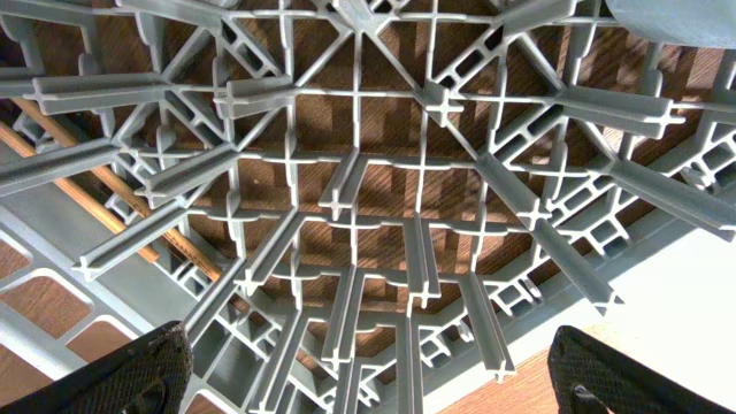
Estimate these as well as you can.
the spot at pixel (300,396) depth - 28.0 centimetres
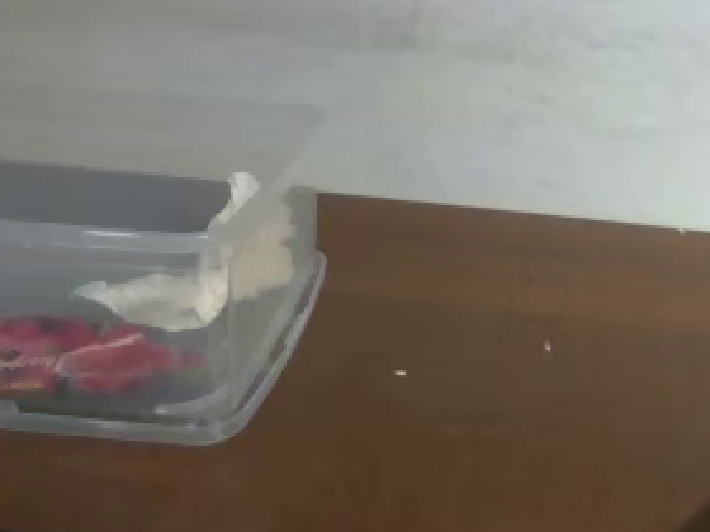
the spot at pixel (49,13) depth - 68.1 centimetres
